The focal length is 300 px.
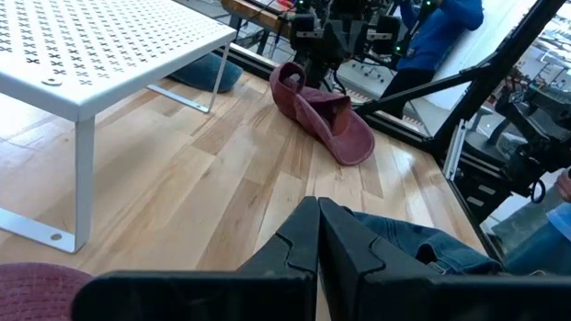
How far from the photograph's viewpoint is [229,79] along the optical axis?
588mm

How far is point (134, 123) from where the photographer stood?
0.402 meters

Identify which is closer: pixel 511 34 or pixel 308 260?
pixel 308 260

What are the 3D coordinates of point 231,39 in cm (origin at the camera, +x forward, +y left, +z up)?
(42.2, 7.6, 17.1)

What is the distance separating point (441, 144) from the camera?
29.54 inches

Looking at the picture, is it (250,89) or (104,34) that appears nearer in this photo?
(104,34)

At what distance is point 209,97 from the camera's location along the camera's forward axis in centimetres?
54.5

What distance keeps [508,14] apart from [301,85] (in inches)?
155.96

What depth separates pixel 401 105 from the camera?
0.726 metres

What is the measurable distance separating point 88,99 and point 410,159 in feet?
2.138

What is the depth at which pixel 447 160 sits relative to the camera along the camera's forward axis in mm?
695

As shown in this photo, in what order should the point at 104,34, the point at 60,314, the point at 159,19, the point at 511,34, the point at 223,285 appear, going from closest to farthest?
the point at 223,285 < the point at 60,314 < the point at 104,34 < the point at 159,19 < the point at 511,34

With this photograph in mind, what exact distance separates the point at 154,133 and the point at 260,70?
408mm

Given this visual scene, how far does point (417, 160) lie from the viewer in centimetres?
69.6

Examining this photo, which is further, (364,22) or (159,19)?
(364,22)

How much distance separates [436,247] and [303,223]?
31.3cm

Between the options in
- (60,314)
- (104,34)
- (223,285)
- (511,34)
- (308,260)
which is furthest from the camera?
(511,34)

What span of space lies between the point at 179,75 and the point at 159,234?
351mm

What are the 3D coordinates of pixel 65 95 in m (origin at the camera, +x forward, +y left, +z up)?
(0.164, 0.121, 0.036)

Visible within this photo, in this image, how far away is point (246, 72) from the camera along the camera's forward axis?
0.733 meters

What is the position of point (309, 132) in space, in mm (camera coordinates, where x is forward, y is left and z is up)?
(583, -47, 54)

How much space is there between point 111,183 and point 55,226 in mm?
68

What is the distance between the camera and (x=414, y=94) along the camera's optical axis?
2.325 ft
